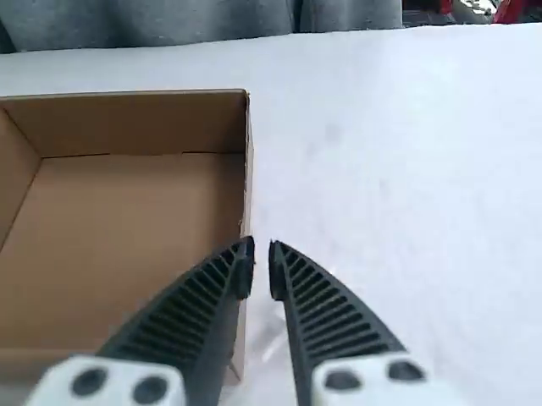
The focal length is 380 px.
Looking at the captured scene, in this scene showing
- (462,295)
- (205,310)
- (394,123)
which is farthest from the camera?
(394,123)

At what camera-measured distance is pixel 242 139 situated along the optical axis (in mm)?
316

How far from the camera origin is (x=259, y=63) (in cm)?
41.3

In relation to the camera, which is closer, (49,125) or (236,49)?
(49,125)

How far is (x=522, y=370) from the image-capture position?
21.4 centimetres

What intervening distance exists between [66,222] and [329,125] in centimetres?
23.1

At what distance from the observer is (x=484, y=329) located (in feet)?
0.748

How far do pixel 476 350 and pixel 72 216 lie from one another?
29.2 centimetres

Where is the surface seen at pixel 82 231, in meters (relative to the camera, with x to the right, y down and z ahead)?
(-0.147, 0.021, 0.286)

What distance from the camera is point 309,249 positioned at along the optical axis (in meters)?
0.263

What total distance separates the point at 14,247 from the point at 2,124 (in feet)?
0.295

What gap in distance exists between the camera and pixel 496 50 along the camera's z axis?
0.426 metres

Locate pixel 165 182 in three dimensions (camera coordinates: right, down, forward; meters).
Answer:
(-0.094, -0.017, 0.315)

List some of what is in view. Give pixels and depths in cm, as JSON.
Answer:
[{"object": "box", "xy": [140, 228], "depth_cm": 28.7}]

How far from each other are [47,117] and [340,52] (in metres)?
0.299

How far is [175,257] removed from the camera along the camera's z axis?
272 mm

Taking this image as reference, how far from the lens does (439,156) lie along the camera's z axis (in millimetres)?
322
